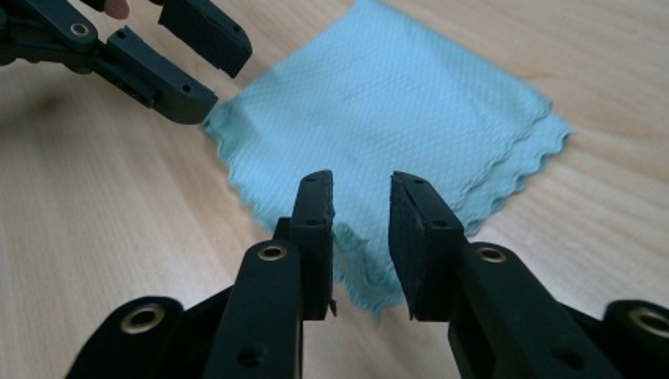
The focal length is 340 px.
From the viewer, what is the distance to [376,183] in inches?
5.84

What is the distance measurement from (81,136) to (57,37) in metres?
0.103

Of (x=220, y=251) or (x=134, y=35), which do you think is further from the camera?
(x=220, y=251)

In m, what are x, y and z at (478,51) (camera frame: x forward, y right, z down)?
(0.183, 0.078, -0.074)

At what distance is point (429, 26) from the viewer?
0.659 ft

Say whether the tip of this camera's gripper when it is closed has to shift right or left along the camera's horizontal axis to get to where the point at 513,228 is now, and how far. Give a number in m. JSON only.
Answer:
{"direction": "right", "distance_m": 0.060}

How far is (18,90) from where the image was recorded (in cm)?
22.9

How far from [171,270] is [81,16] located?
3.84 inches

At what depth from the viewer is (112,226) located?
6.24 inches

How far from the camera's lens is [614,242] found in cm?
12.2

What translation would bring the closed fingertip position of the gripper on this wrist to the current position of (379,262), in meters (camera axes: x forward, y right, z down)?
(0.017, 0.008, 0.021)

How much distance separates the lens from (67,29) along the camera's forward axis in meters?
0.109

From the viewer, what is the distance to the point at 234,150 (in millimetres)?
171

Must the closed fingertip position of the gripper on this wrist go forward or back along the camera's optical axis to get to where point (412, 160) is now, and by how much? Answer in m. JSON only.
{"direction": "forward", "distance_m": 0.039}

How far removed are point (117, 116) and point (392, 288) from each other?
0.184m

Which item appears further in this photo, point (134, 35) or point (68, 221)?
point (68, 221)

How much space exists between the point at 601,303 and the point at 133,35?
7.33 inches

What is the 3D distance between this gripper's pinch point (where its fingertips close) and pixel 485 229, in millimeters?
53

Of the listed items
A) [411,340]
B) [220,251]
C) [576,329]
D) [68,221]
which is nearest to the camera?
[576,329]

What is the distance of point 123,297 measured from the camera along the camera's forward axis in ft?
0.455

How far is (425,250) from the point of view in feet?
0.242

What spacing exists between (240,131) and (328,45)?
76mm

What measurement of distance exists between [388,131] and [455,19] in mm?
94

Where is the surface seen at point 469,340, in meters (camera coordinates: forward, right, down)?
(0.068, 0.027, 0.030)

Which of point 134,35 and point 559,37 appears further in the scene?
point 559,37

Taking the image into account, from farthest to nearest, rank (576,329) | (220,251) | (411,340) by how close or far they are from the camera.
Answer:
1. (220,251)
2. (411,340)
3. (576,329)

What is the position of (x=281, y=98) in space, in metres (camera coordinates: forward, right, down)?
(0.185, -0.028, -0.049)
